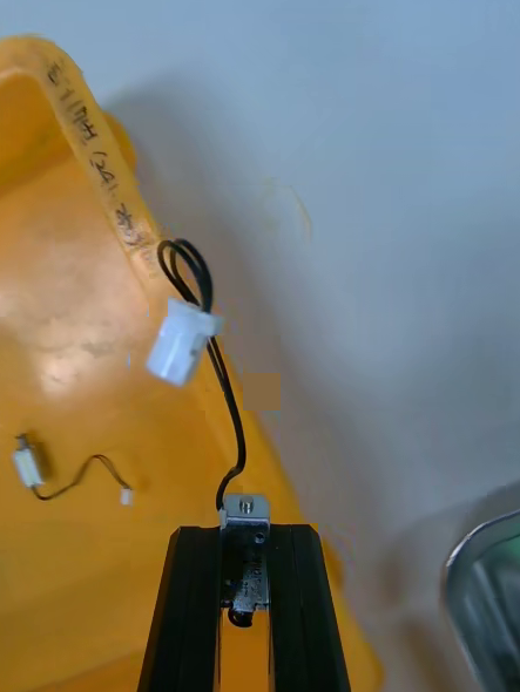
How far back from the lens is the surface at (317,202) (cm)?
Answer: about 23.2 cm
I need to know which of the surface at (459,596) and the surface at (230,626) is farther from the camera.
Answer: the surface at (230,626)
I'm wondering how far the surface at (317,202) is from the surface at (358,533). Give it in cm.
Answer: about 18.0 cm
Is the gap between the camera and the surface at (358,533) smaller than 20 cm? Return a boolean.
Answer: false
